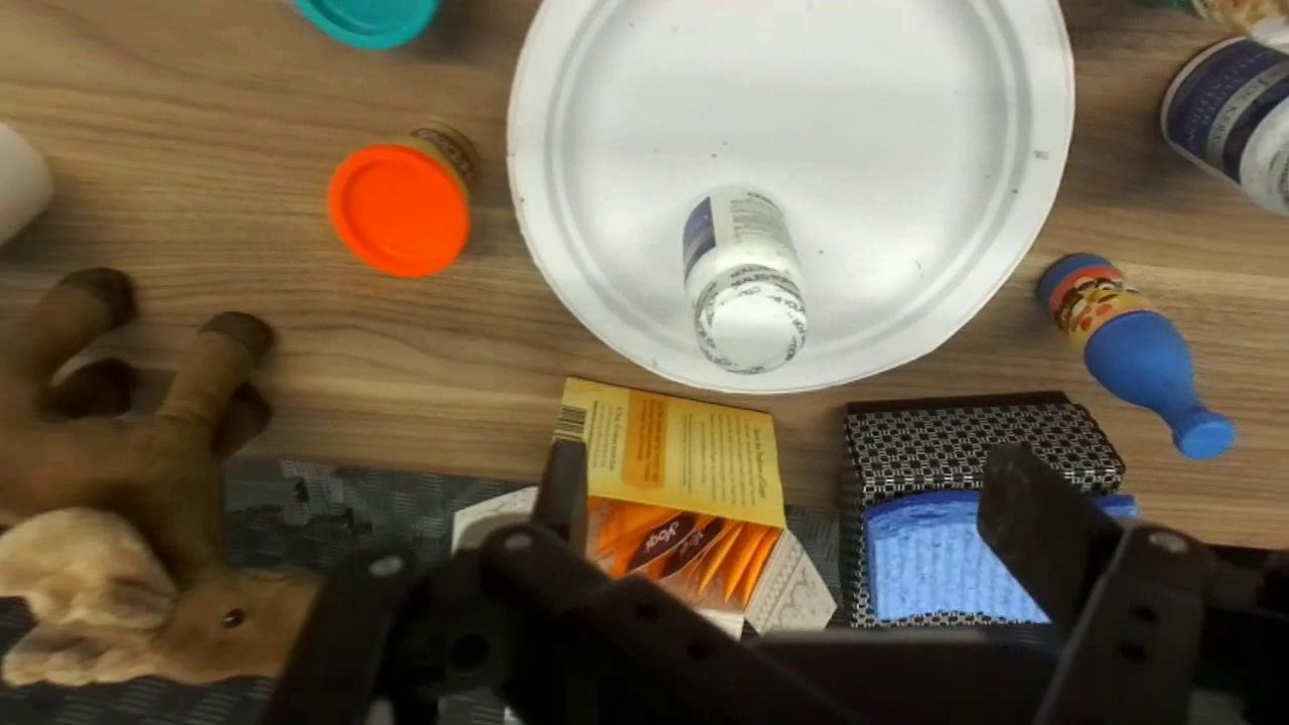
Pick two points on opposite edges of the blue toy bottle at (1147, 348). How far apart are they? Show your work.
True size ≈ 3.4 cm
Edge pixels: (1107, 389), (1172, 323)
Size in pixels = √((1172 - 1107)² + (389 - 323)²) = 93 px
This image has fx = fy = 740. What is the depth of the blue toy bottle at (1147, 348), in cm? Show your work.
Distance = focal length · true size / size in pixels = 740 · 3.4 / 93 = 27.1 cm
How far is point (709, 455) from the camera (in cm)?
35.5
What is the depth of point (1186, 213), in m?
0.32
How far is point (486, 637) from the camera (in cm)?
11.3
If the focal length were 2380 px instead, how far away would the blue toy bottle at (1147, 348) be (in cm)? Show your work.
Distance = focal length · true size / size in pixels = 2380 · 3.4 / 93 = 87.0 cm
